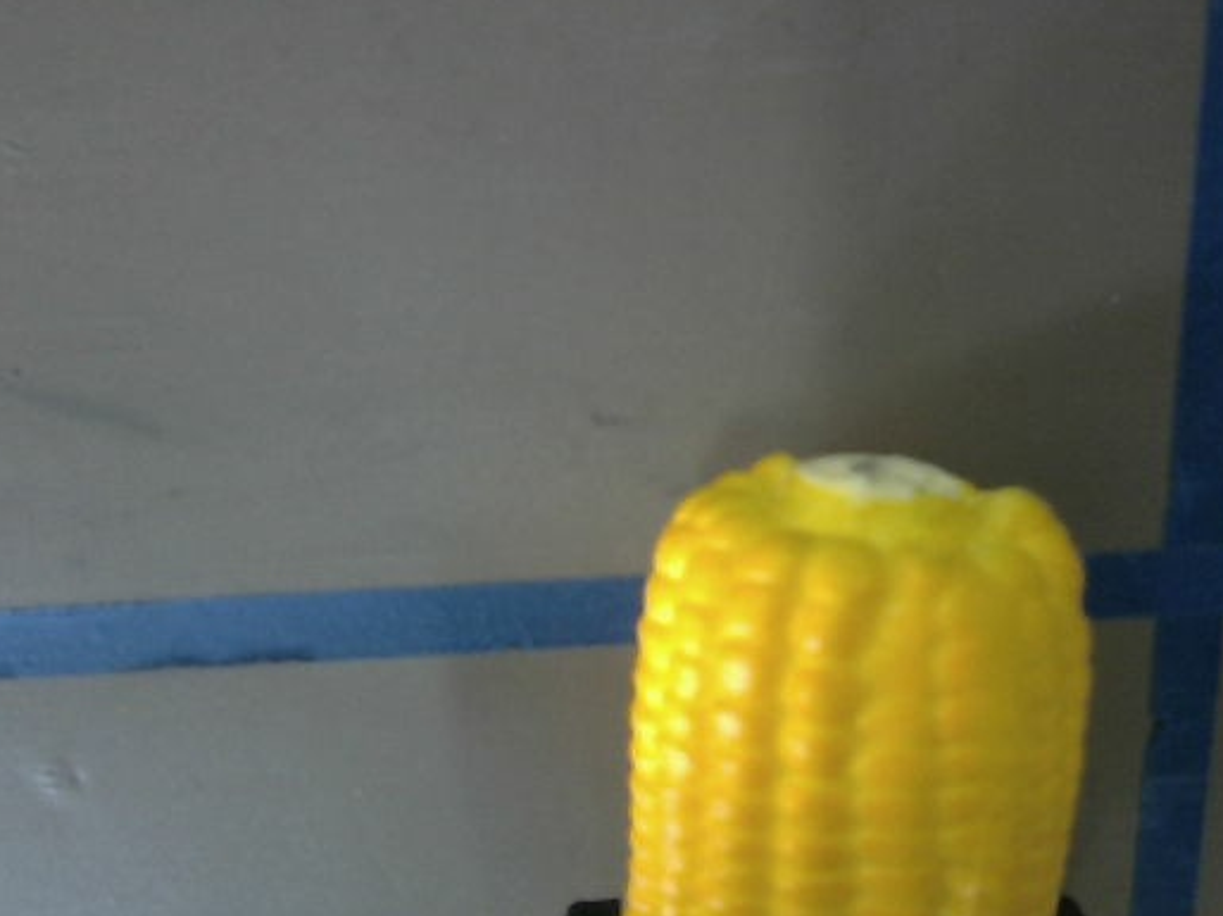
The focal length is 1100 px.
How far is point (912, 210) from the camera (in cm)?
13.5
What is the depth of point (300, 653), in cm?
14.8
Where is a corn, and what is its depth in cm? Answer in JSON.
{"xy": [862, 672], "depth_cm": 11.0}
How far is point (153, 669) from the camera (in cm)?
14.8
